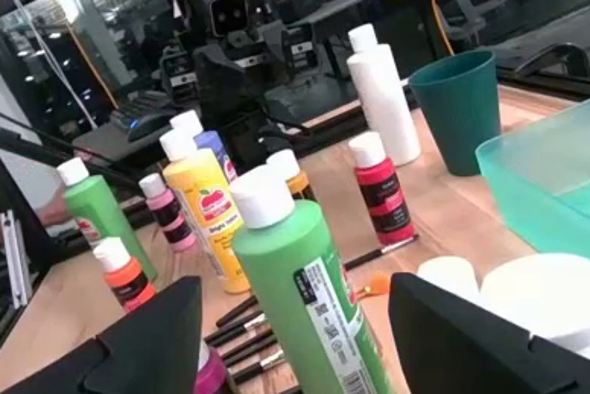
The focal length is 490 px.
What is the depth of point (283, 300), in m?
0.241
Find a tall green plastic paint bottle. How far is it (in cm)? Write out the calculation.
Position in the image: (315, 312)
Endpoints: (269, 320), (347, 289)
Apparent size = sqrt((347 - 269)^2 + (320 - 289)^2) = 84 px
Physical size ≈ 4.2 cm
Distance from the camera = focal length * physical size / apparent size = 490 * 4.2 / 84 = 24.5 cm
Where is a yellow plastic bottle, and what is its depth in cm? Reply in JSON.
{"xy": [204, 213], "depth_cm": 44.0}
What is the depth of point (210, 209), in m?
0.439
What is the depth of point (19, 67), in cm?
285.1
